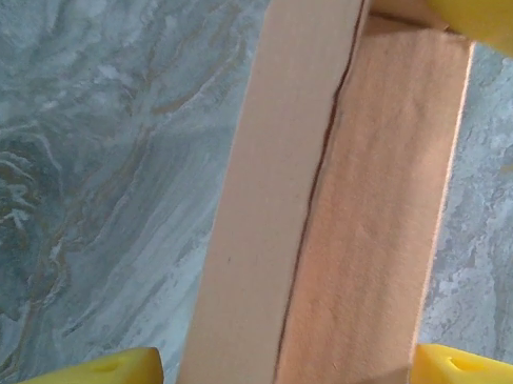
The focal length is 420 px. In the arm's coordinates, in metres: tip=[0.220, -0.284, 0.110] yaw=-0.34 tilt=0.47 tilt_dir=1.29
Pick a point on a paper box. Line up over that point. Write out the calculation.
Paper box: at (336, 226)
Going straight down, the gripper lands at: (283, 370)
Gap right in the image ≈ 0.011 m
Gap up in the image ≈ 0.032 m
Image right, in the arm's axes = (cos(yaw), sin(yaw)) = (cos(-0.34), sin(-0.34)) = (0.943, -0.333)
Image up, in the arm's axes = (-sin(yaw), cos(yaw)) = (0.333, 0.943)
Move = gap right * image right + gap up * image up = 0.011 * (0.943, -0.333) + 0.032 * (0.333, 0.943) = (0.021, 0.027) m
New position = tip + move = (0.220, -0.284) + (0.021, 0.027) = (0.241, -0.257) m
Length of the move = sqrt(0.021^2 + 0.027^2) = 0.034 m
Lined up before the move (within 0.02 m)? 0.034 >= 0.02, so no
